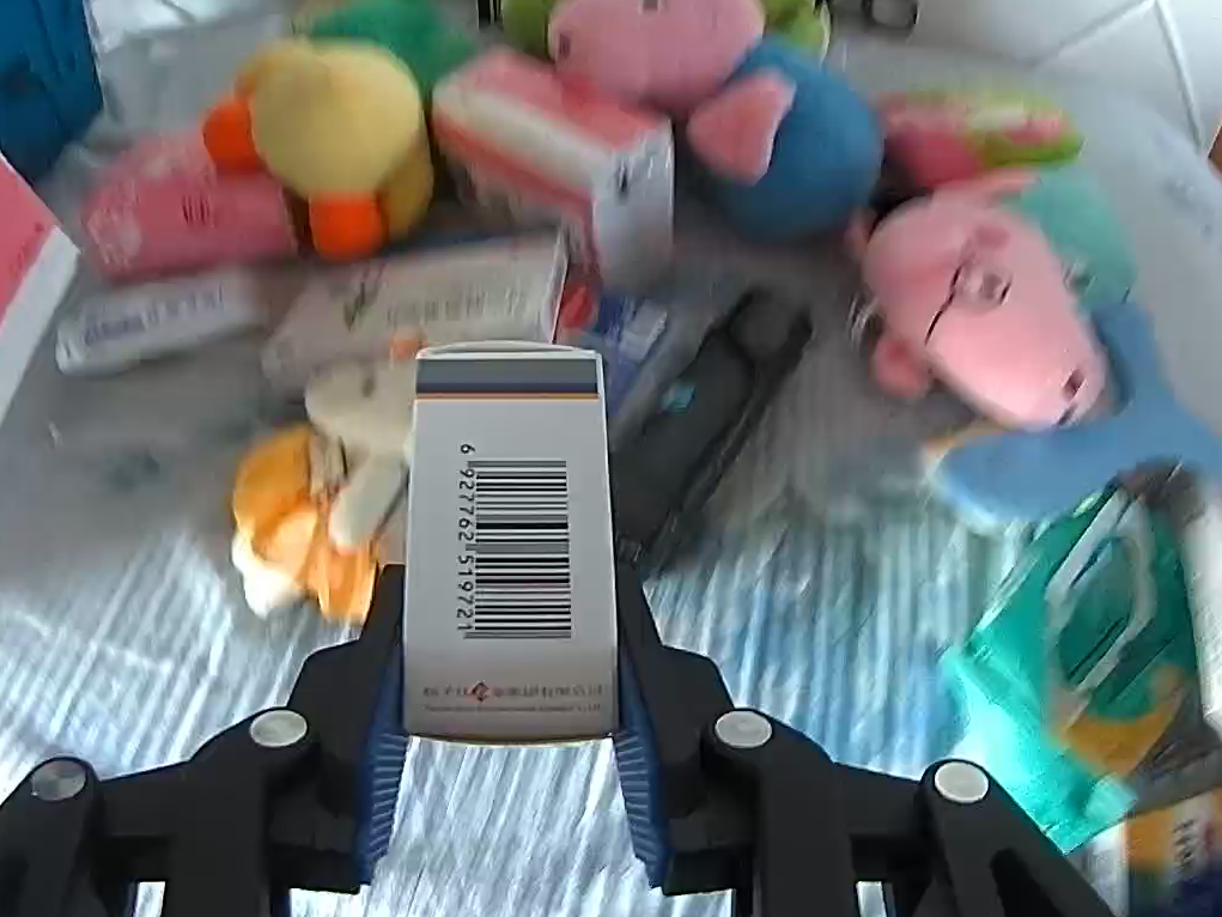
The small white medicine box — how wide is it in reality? approx. 30 millimetres
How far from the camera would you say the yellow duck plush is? approx. 298 millimetres
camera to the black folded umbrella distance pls approx. 257 millimetres
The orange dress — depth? approx. 221 millimetres
